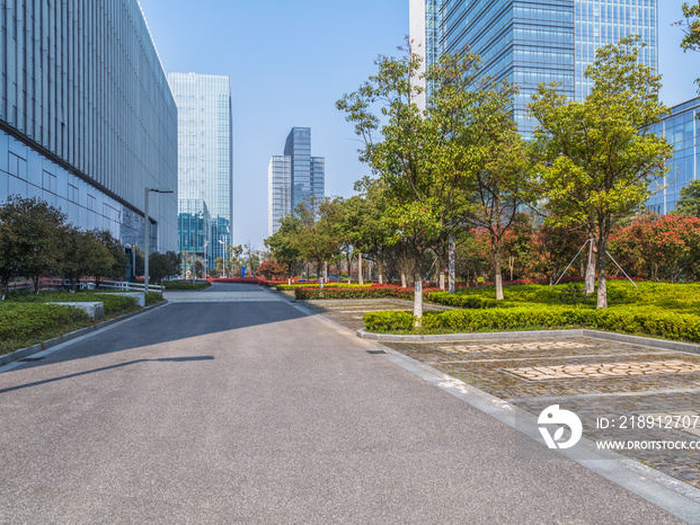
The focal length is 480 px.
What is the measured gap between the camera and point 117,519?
3.36m

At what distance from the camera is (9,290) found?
84.1 ft

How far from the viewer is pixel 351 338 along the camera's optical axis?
13.8m

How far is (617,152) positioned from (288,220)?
51563 mm

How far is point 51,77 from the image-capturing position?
3302 centimetres

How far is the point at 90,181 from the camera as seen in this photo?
41.8m

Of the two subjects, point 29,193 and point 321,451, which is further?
point 29,193

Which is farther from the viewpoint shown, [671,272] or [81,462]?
[671,272]

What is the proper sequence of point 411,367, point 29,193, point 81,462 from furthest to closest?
point 29,193 → point 411,367 → point 81,462

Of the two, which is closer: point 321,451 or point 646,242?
point 321,451

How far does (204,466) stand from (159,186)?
263ft

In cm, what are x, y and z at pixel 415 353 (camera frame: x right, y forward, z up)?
(152, 1112, -212)

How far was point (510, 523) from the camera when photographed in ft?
11.2

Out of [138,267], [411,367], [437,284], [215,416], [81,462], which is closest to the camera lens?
[81,462]

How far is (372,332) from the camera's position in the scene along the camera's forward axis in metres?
13.8

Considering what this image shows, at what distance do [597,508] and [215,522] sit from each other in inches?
113

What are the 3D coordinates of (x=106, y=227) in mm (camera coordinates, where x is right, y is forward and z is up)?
(-24172, 46537, 3517)

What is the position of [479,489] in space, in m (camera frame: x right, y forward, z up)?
(1.07, 3.96, -1.88)

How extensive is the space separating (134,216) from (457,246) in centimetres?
4128

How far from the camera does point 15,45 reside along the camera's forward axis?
2719cm

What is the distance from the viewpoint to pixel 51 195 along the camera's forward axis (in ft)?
108

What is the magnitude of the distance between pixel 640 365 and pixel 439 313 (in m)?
6.24

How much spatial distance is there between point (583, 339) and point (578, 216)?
22.1ft
